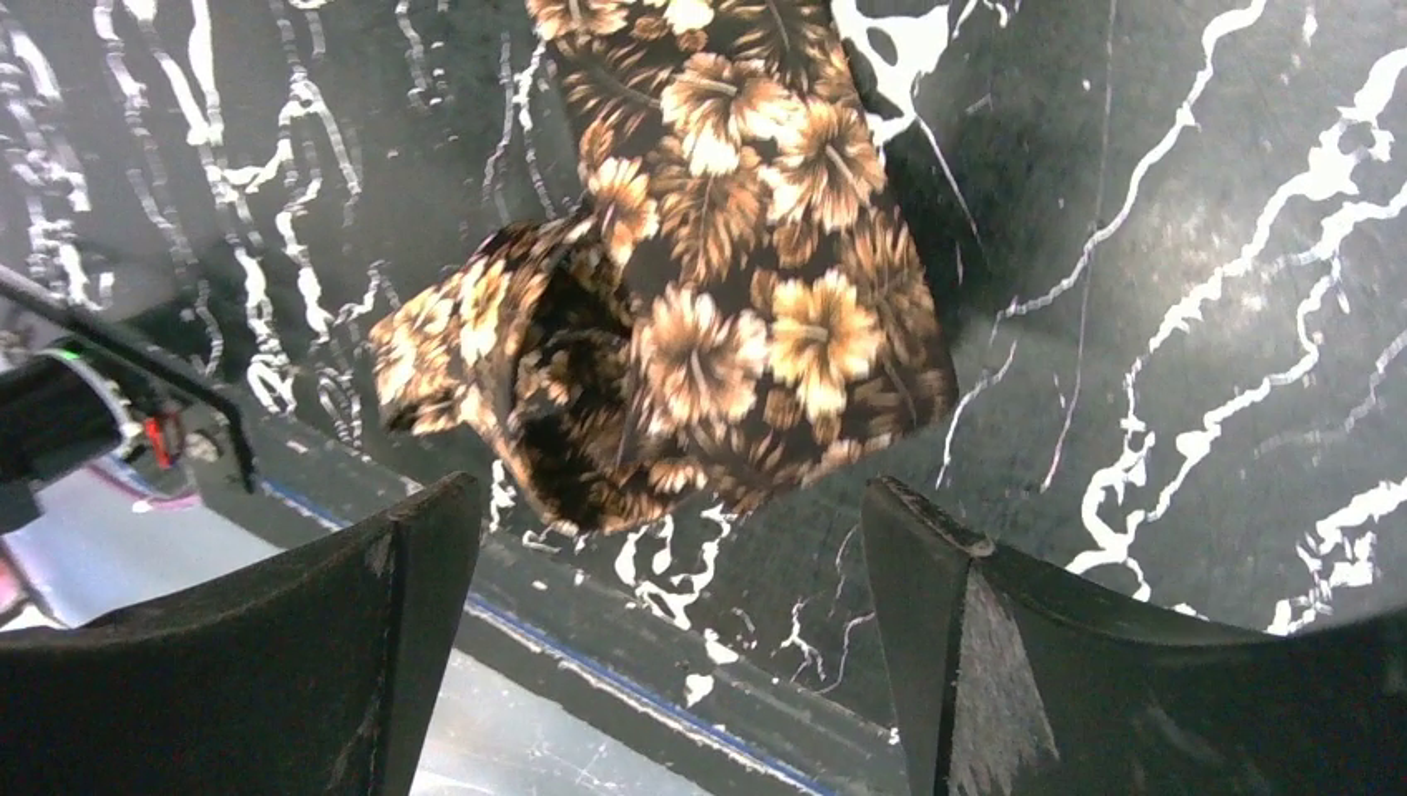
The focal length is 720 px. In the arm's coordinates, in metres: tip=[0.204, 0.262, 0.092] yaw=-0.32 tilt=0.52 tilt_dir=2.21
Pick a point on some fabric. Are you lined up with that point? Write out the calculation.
Fabric: at (676, 340)
Spot straight below the gripper: (702, 443)
Gap right in the image ≈ -0.009 m
Gap up in the image ≈ 0.020 m
Image right, in the arm's axes = (cos(yaw), sin(yaw)) = (cos(-0.32), sin(-0.32)) = (0.949, -0.315)
Image up, in the arm's axes = (-sin(yaw), cos(yaw)) = (0.315, 0.949)
Move = gap right × image right + gap up × image up = -0.009 × (0.949, -0.315) + 0.020 × (0.315, 0.949) = (-0.002, 0.022) m
Goal = tip + move = (0.204, 0.262) + (-0.002, 0.022) = (0.202, 0.284) m
Length of the move = √((-0.002)² + 0.022²) = 0.022 m
Lined up (within 0.02 m)? 0.022 ≥ 0.02, so no
